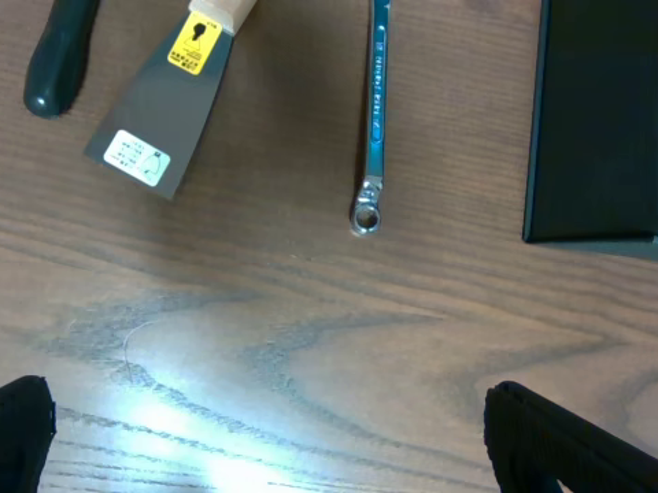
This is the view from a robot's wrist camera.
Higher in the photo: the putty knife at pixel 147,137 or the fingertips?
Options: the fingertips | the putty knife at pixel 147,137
the putty knife at pixel 147,137
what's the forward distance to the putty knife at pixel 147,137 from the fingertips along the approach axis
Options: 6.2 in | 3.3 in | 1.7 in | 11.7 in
6.2 in
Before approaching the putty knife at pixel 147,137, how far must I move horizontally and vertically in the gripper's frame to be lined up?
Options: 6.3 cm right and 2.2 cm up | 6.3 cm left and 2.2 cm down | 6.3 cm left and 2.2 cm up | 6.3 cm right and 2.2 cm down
6.3 cm left and 2.2 cm up
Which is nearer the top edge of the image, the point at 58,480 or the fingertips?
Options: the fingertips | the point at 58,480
the fingertips
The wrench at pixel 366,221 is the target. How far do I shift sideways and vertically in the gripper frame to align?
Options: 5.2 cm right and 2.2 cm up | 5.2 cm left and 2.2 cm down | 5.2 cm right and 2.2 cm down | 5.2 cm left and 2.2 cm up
5.2 cm right and 2.2 cm down
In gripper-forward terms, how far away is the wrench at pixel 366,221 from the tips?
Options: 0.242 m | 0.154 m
0.154 m
